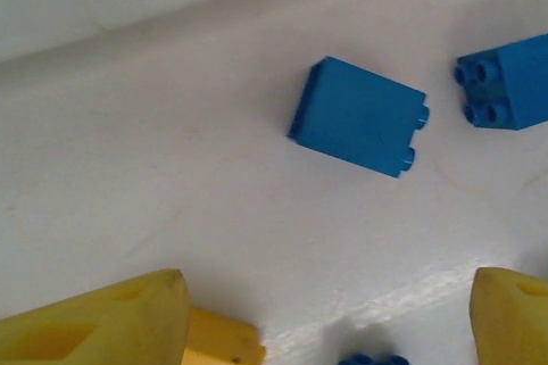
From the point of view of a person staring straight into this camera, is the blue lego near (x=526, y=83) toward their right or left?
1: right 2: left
2
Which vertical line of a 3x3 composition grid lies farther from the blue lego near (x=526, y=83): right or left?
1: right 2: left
2
